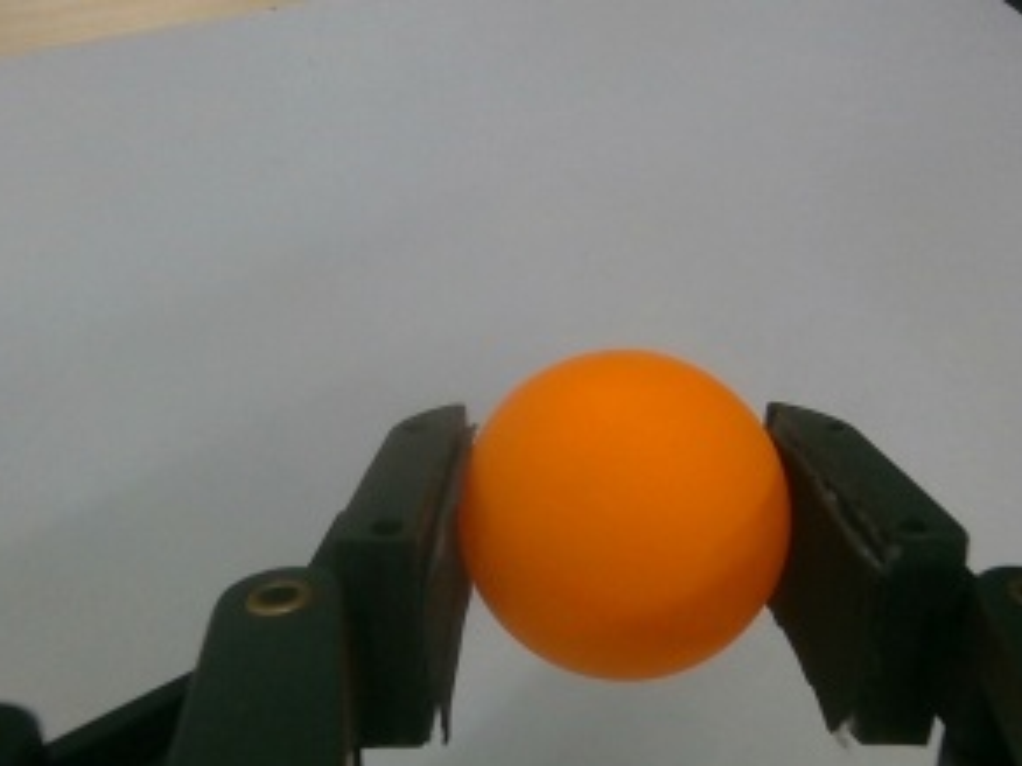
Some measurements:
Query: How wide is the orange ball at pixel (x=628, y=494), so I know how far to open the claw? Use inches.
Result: 1.4 in.
